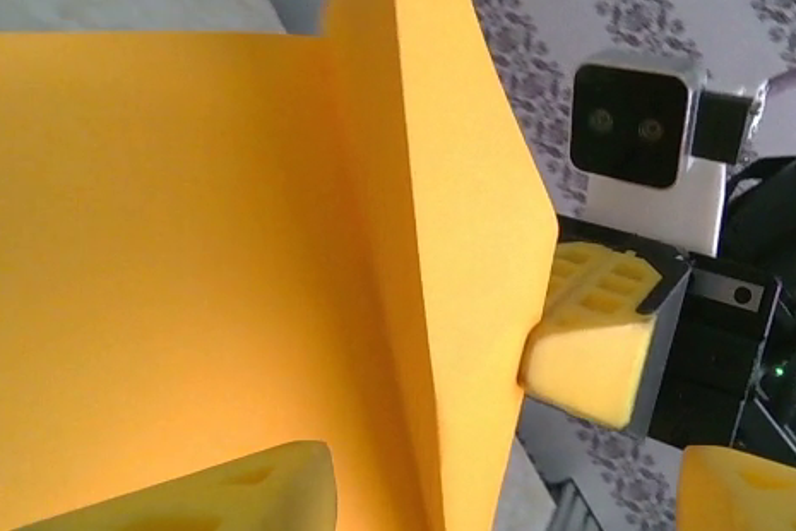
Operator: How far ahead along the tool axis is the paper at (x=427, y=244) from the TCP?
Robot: 5.0 cm.
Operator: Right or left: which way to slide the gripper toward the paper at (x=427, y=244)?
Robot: Left.
